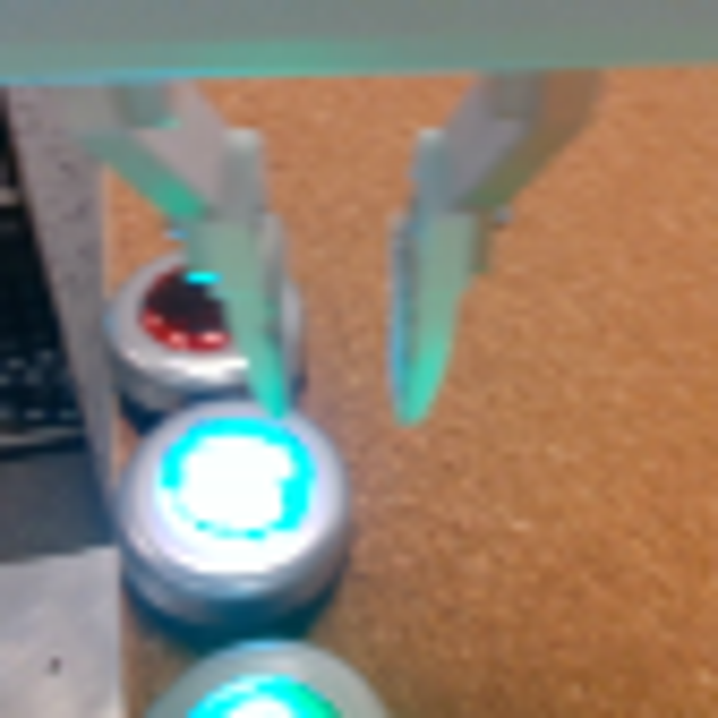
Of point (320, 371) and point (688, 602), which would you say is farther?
point (320, 371)

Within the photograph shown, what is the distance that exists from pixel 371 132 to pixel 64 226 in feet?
2.403

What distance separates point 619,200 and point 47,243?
849 millimetres

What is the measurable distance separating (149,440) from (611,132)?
0.971ft

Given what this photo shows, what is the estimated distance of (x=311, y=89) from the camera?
456mm

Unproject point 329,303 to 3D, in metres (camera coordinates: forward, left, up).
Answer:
(0.358, 0.015, 0.023)

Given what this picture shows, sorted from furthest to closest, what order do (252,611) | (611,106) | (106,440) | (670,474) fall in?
(106,440), (611,106), (670,474), (252,611)

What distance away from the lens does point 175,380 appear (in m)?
0.289

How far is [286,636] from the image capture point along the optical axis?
267mm

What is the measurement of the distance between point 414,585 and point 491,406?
0.259ft

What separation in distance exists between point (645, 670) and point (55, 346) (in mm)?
1578

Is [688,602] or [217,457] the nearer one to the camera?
[217,457]

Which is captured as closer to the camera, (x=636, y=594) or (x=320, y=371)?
(x=636, y=594)

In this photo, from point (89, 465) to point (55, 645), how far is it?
103.7 cm

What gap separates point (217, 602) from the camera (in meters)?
0.242

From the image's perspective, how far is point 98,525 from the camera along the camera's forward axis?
160.6cm

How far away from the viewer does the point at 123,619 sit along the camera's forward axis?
0.269 metres

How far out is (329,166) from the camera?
41.5 centimetres

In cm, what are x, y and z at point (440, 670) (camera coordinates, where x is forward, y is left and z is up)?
(26.7, -2.2, -9.2)

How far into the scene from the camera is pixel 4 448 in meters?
1.653

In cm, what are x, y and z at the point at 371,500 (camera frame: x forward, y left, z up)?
(30.2, -0.1, -4.7)

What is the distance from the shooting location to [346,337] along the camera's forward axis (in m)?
0.347

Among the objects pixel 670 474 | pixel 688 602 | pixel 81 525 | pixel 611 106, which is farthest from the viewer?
pixel 81 525
